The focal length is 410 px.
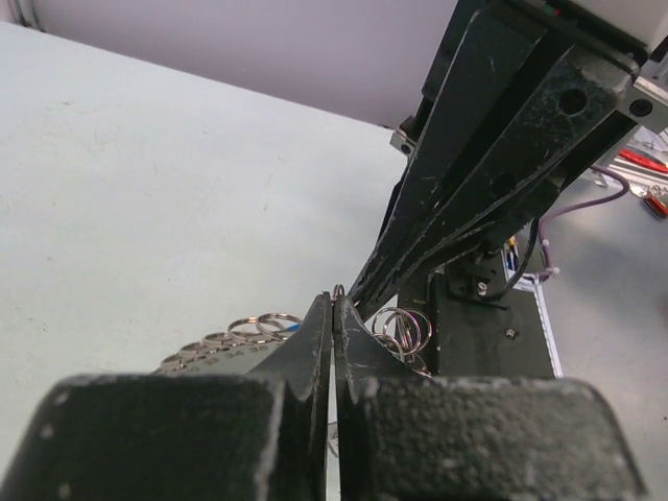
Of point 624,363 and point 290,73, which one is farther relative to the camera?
point 290,73

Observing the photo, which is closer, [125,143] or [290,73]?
[125,143]

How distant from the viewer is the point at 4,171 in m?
0.427

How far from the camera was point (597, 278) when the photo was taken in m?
0.512

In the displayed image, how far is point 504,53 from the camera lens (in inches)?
4.94

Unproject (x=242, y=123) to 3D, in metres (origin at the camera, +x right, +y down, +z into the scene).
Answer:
(-0.136, -0.186, 0.582)

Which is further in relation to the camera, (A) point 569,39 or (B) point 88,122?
(B) point 88,122

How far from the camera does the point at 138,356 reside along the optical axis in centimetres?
32.3

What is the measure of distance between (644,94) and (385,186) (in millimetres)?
427

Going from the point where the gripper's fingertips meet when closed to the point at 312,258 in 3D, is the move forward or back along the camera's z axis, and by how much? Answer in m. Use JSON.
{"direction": "forward", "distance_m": 0.286}

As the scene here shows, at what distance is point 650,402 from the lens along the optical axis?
0.396 m

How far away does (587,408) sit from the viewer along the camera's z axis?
0.108ft

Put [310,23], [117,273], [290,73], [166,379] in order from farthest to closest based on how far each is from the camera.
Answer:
[290,73], [310,23], [117,273], [166,379]

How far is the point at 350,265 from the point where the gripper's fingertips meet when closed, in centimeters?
29.1

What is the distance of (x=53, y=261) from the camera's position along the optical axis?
0.366 metres

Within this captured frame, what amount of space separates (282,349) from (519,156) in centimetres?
10.3

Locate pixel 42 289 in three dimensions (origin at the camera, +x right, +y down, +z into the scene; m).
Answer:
(-0.253, 0.031, 0.345)

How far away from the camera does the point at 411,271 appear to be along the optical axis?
170 mm

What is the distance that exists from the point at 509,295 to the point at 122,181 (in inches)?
17.76

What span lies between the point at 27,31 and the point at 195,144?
37.6 centimetres

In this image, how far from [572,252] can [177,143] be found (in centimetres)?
53.6

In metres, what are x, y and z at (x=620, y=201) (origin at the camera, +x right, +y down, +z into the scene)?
(0.463, -0.085, 0.661)

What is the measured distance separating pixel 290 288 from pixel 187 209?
15.0cm

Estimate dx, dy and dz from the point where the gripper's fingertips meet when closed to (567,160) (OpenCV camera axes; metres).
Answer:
(0.095, -0.056, 0.015)

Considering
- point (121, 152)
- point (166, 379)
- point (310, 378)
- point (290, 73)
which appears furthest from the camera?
point (290, 73)

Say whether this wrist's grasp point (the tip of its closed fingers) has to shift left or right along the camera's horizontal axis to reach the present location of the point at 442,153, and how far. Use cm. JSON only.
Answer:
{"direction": "right", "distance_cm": 4.0}

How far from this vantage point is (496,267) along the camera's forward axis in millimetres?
471
